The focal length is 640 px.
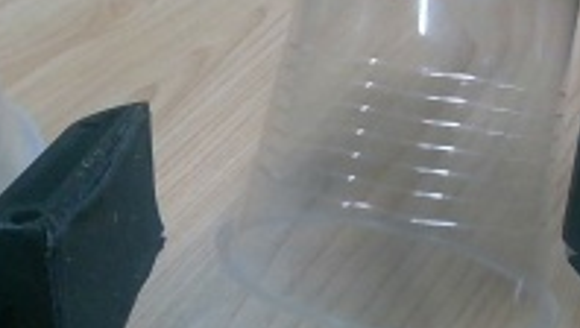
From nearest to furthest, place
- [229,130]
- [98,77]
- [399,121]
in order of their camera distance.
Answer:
[399,121] → [229,130] → [98,77]

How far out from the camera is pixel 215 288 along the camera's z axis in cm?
21.5

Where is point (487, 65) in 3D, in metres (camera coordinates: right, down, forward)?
(0.032, -0.016, 0.103)

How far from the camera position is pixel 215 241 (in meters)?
0.228

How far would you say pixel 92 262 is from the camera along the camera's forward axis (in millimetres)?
79

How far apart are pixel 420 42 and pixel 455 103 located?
0.012 m

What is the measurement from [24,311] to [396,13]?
7.0 centimetres

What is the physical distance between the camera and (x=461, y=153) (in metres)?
0.104

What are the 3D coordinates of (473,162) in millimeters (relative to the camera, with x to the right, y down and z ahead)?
(30, 0, 105)

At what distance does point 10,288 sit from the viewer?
7.1 cm

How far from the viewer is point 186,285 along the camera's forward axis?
216 millimetres

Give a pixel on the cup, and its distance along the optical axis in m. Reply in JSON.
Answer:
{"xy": [417, 112], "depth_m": 0.104}

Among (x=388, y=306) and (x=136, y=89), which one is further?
(x=136, y=89)

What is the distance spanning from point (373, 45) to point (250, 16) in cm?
23.9

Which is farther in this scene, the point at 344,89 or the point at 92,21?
the point at 92,21

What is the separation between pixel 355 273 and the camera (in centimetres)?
22.1

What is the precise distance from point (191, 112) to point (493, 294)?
0.143 m

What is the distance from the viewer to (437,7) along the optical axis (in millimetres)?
101
